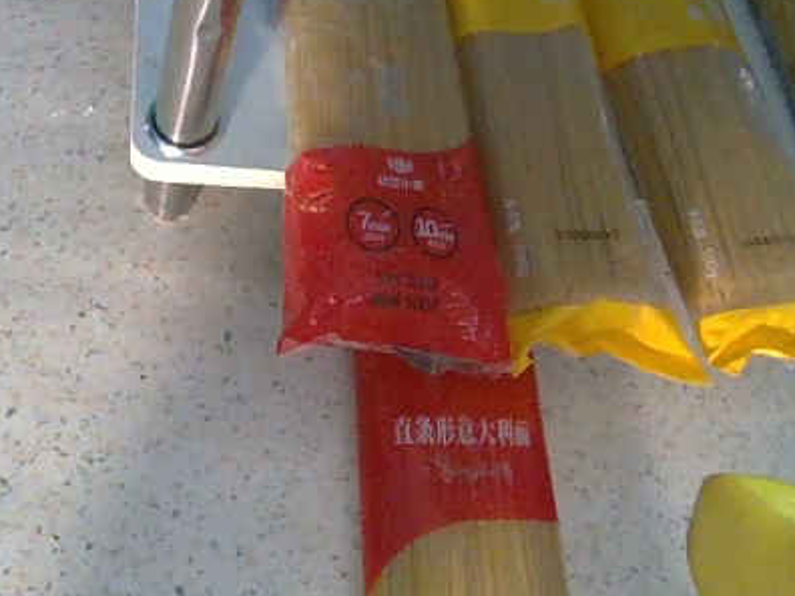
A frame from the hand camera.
**Question:** Turned upside down by a half turn, would the image show the yellow pack at pixel <579, 259> in its right half? Answer in JSON.
**Answer:** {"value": "no"}

**Question:** To move the yellow pack at pixel <579, 259> farther from the frame's centre, would a left or right pan of the camera help? Answer in JSON.
**Answer:** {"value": "left"}

